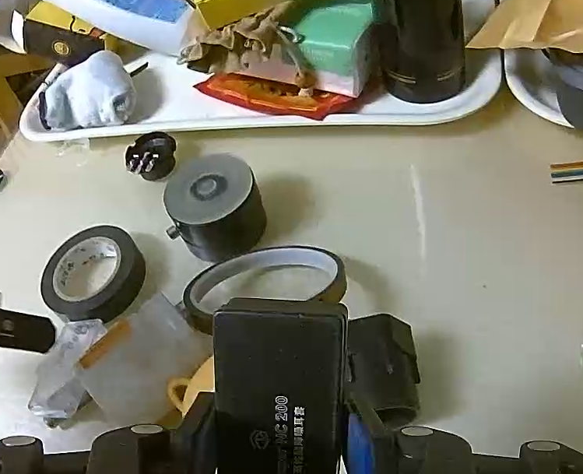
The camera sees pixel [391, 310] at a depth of 32.0 cm.
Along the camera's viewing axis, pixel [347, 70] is 39.9 cm out.
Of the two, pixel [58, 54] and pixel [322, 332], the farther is pixel [58, 54].
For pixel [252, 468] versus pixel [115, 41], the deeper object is pixel [115, 41].
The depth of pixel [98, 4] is 49.1 cm.
